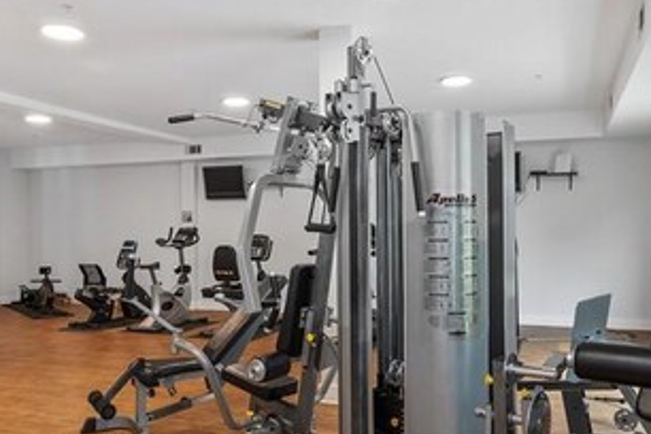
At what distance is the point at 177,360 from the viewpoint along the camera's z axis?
418 cm

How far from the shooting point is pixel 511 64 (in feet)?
18.0

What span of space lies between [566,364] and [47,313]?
8801 millimetres

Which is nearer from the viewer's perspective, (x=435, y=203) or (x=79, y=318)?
(x=435, y=203)

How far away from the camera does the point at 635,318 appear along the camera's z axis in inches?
315

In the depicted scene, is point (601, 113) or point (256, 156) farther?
point (256, 156)

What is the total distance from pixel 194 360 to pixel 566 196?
6118 millimetres

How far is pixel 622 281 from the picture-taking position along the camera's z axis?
807cm

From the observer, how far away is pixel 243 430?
3474 millimetres

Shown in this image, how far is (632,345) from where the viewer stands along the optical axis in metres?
2.05

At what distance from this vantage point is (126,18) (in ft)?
13.7

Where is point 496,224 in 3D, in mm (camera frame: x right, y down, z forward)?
(749, 34, 2675)

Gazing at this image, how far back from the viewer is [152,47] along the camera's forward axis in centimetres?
487

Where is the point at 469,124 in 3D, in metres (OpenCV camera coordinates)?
(0.56, -0.36, 2.40)

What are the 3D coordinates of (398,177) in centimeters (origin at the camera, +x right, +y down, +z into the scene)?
(31, -16, 257)

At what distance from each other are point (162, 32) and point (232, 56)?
2.44ft

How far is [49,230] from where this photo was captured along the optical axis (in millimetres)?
11102

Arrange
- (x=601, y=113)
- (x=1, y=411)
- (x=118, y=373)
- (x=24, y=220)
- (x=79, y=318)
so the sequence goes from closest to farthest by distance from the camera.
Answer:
(x=1, y=411) < (x=118, y=373) < (x=601, y=113) < (x=79, y=318) < (x=24, y=220)

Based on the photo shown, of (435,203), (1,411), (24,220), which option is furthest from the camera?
(24,220)

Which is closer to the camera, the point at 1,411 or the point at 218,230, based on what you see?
the point at 1,411

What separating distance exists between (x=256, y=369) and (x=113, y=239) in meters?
8.07

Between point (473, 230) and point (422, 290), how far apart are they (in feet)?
1.01

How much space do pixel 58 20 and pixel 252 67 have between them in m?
1.71
